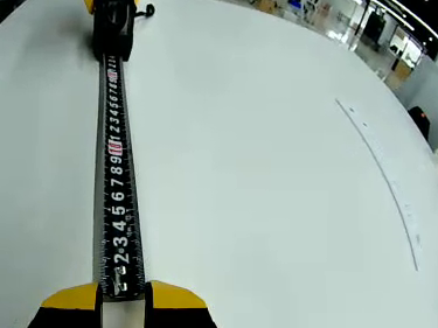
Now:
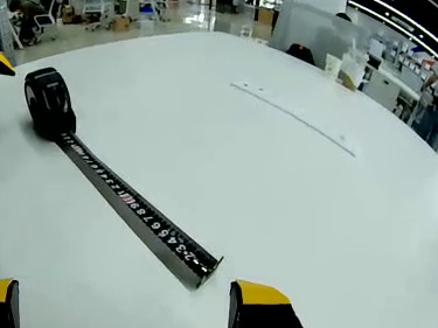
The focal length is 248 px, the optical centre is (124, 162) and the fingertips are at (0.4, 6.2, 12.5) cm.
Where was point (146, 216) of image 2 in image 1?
[117, 179]
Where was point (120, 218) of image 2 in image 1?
[94, 164]
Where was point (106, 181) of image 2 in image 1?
[110, 119]
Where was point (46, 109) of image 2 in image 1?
[102, 24]
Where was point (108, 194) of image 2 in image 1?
[101, 133]
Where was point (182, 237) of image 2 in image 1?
[133, 228]
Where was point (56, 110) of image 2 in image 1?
[111, 28]
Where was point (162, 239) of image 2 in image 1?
[109, 217]
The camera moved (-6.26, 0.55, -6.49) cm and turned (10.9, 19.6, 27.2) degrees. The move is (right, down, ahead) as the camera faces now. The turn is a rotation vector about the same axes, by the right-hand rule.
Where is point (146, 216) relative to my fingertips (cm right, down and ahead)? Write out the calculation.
In image 1: (117, 179)
Lens distortion: small
Corrected for the turn = (117, 179) rotated by (-10.9, -19.6, -27.2) degrees = (51, 252)
Parallax in x = 51 - 146 = -95 px
Pixels from centre = 51 - 124 = -73 px
Depth = (focal length · move right - pixels from centre · move ahead) / parallax = (248 · (-6.26) - (-73) · (-6.49)) / (-95) = (-1552.48 - 473.77) / (-95) = -2026.25 / (-95) = 21.3 cm
Right of the camera ≈ 2.0 cm
Down from the camera ≈ 4.8 cm
Offset = (right, down, depth) - fingertips = (2.0, 4.8, 21.3) - (0.4, 6.2, 12.5) = (1.6, -1.4, 8.8) cm
If I closed now, would that point be between the fingertips? no
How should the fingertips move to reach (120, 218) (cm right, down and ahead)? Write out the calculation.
In image 1: (94, 164)
Lens distortion: small
Corrected for the turn = (94, 164) rotated by (-10.9, -19.6, -27.2) degrees = (19, 250)
Parallax in x = 19 - 120 = -101 px
Pixels from centre = 19 - 124 = -105 px
Depth = (focal length · move right - pixels from centre · move ahead) / parallax = (248 · (-6.26) - (-105) · (-6.49)) / (-101) = (-1552.48 - 681.45) / (-101) = -2233.93 / (-101) = 22.1 cm
Right of the camera = (x - centre x) · depth / focal length = (120 - 124) · 22.1 / 248 = -0.4 cm
Down from the camera = (y - centre y) · depth / focal length = (218 - 162) · 22.1 / 248 = 5.0 cm
Offset = (right, down, depth) - fingertips = (-0.4, 5.0, 22.1) - (0.4, 6.2, 12.5) = (-0.8, -1.2, 9.6) cm
If I closed now, would that point be between the fingertips? no
